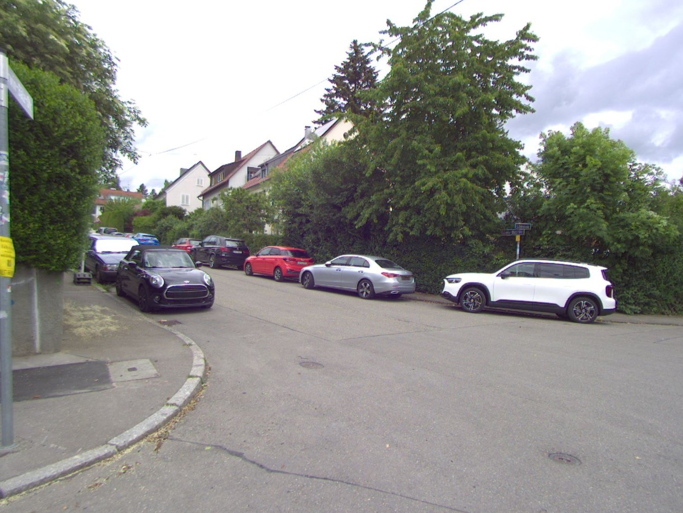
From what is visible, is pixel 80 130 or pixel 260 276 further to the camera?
pixel 260 276

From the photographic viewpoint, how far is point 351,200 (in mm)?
21766

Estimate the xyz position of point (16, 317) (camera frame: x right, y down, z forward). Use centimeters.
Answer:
(-421, 76, 552)

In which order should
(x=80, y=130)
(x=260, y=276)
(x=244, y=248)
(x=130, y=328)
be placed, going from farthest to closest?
(x=244, y=248) > (x=260, y=276) > (x=130, y=328) > (x=80, y=130)

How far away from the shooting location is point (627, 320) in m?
14.2

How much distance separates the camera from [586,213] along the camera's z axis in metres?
15.6

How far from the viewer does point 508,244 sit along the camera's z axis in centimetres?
1712

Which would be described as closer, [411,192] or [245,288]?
[245,288]

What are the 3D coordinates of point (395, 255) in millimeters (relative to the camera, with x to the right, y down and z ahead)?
(2228, -44, 19013)

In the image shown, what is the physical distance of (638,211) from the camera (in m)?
14.9

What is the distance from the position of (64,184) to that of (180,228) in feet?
119

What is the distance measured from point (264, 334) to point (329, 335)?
121cm

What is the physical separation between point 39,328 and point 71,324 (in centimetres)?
197

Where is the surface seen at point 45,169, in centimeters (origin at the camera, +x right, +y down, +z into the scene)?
(-380, -107, 551)

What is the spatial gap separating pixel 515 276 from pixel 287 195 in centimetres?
1407

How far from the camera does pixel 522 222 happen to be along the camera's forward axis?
54.3 feet

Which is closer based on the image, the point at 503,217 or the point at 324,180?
the point at 503,217

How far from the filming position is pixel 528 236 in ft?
55.7

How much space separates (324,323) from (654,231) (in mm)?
12070

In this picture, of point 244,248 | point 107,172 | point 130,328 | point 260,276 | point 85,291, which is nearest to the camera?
point 130,328

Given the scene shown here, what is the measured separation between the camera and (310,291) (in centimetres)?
1537

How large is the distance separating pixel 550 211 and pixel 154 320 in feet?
44.9

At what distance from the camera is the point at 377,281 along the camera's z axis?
1486cm
